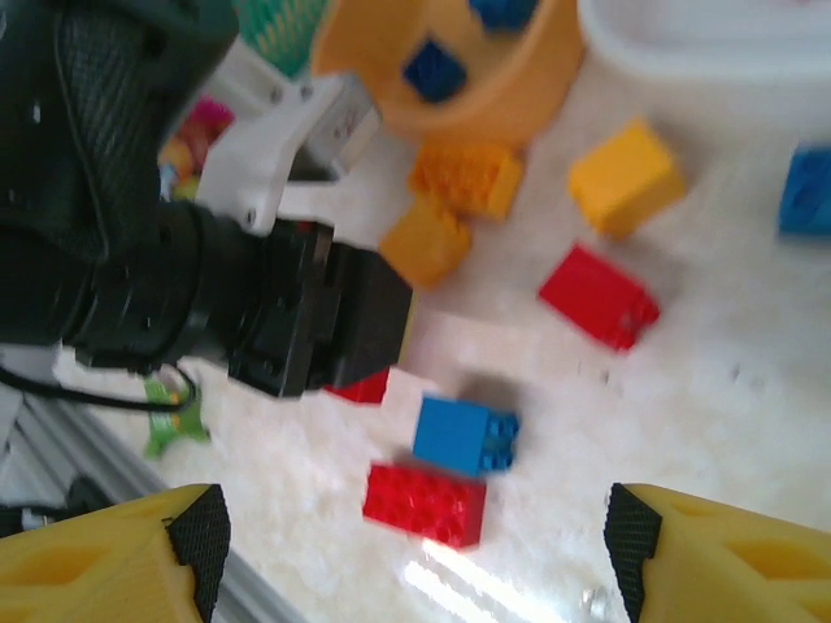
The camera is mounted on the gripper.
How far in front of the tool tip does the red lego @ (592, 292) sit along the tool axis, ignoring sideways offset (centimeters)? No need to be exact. approx. 14 cm
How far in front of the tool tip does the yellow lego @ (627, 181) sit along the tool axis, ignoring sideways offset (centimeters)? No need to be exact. approx. 16 cm
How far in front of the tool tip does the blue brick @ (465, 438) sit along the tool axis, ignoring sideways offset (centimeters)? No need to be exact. approx. 12 cm
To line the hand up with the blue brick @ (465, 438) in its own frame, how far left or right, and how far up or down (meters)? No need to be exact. right 0.02 m, down 0.08 m
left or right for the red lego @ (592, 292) right
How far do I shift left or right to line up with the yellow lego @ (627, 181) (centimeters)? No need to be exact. right 9 cm
